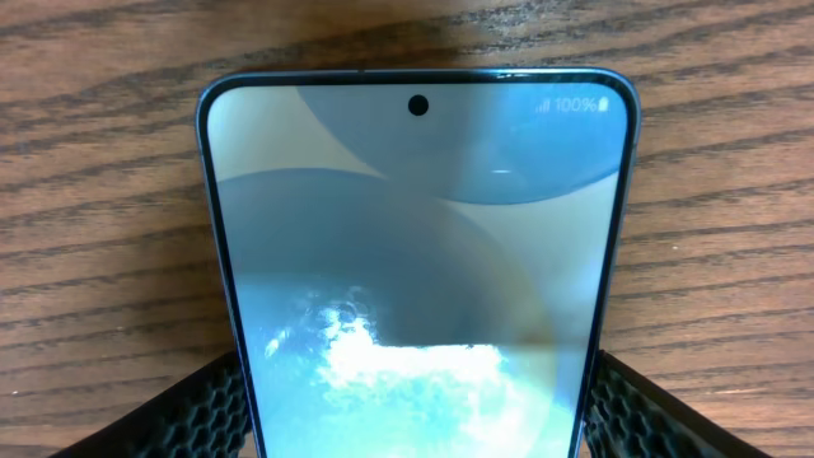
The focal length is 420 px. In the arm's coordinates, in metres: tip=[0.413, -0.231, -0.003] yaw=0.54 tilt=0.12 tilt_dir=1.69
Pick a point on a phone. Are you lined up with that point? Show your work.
Phone: at (416, 188)
Where the gripper would land: (404, 375)
Offset right in the picture ≈ 0.002 m
Offset up in the picture ≈ 0.046 m
Picture right, in the arm's axes = (cos(yaw), sin(yaw)) = (cos(0.54), sin(0.54)) = (0.858, 0.514)
Picture up, in the arm's axes = (-sin(yaw), cos(yaw)) = (-0.514, 0.858)
Move = offset right × picture right + offset up × picture up = 0.002 × (0.858, 0.514) + 0.046 × (-0.514, 0.858) = (-0.022, 0.040) m
New position = tip + move = (0.413, -0.231) + (-0.022, 0.040) = (0.391, -0.191) m
Length of the move = √((-0.022)² + 0.040²) = 0.046 m
Lined up (within 0.02 m)? 0.046 ≥ 0.02, so no
